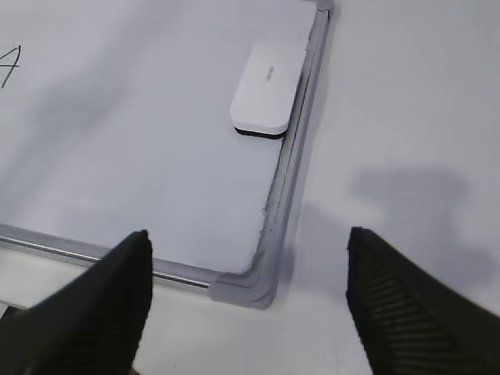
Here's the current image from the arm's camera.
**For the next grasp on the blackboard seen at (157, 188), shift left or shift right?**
left

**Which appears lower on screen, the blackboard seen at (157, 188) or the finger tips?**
the finger tips

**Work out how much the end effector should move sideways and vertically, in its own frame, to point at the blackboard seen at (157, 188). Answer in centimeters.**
8.3 cm left, then 9.3 cm down

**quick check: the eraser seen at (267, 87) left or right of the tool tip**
right

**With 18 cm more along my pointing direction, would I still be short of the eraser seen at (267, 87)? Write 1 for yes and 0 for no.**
1

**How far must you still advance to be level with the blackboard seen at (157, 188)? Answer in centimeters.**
23.2 cm

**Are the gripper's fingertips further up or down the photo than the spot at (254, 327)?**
up

